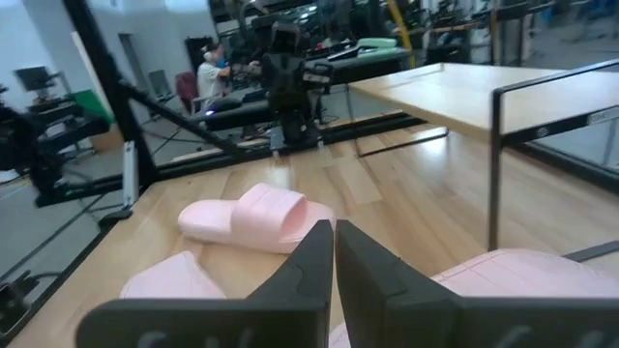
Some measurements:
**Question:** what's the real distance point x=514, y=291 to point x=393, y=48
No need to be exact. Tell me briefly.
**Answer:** I'd say 0.94 m.

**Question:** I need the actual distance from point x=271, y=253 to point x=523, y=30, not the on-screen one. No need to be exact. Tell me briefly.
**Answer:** Straight line: 5.39 m.

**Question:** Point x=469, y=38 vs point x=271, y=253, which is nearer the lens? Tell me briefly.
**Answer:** Point x=271, y=253 is closer to the camera.

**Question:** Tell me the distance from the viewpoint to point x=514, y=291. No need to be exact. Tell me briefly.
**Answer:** About 0.21 m.

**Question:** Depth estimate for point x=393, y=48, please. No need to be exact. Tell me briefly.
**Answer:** Maybe 1.00 m.

